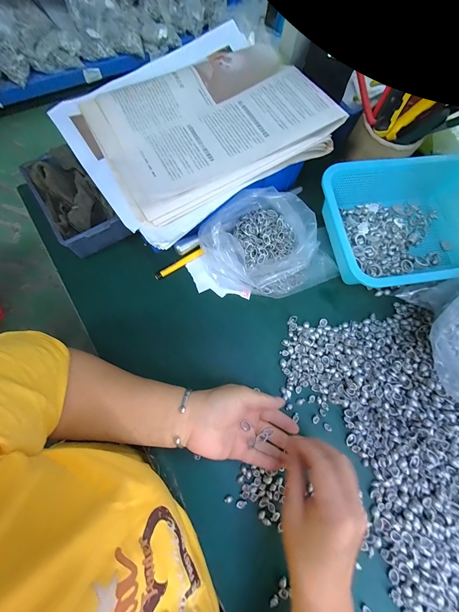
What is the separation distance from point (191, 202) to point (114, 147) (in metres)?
0.13

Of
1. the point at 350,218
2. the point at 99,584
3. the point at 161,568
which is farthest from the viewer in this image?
the point at 350,218

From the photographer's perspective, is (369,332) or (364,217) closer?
(369,332)

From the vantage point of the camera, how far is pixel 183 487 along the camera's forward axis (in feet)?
0.98

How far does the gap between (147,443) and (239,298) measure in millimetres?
218

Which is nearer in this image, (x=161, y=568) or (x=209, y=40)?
(x=161, y=568)

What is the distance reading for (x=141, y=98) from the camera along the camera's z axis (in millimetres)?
319

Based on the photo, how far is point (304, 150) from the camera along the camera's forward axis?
31.5 cm

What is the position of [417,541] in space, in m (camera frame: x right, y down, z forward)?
(0.220, 0.275, 0.291)

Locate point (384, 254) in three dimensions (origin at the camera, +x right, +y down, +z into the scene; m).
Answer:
(0.252, -0.084, 0.405)

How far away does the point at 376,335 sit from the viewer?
35.8 centimetres

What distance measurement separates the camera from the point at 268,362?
13.77 inches

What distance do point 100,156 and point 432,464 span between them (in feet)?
1.85

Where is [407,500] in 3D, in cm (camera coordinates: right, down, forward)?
(21.9, 23.8, 30.5)

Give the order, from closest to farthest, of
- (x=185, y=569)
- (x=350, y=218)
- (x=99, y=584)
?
(x=99, y=584), (x=185, y=569), (x=350, y=218)

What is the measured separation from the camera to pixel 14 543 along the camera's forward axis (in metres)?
0.11

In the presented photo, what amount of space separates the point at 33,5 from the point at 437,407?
1958 mm

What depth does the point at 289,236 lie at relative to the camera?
1.212 feet

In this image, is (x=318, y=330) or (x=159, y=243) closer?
(x=159, y=243)

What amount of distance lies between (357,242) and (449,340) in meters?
0.19

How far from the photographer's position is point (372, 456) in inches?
12.68

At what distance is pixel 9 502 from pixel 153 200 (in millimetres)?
267

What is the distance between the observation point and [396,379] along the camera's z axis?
335 millimetres
